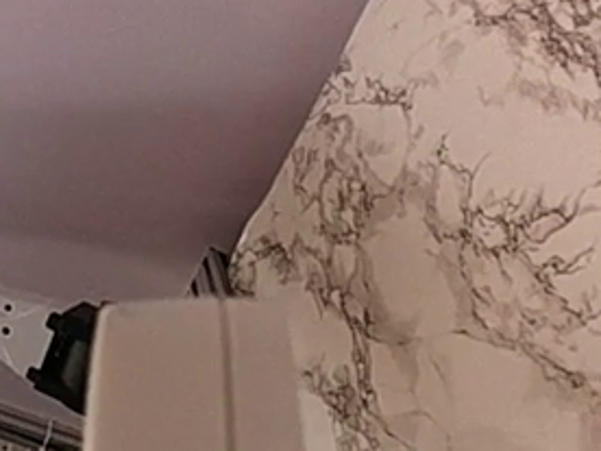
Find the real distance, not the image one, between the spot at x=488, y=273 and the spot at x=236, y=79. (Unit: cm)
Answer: 41.8
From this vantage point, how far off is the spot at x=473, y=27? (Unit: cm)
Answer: 48.3
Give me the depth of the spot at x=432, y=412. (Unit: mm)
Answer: 371
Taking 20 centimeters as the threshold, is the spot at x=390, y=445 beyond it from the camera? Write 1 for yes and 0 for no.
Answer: 1
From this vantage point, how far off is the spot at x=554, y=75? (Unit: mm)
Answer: 388
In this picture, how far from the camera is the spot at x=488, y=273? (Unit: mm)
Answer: 377
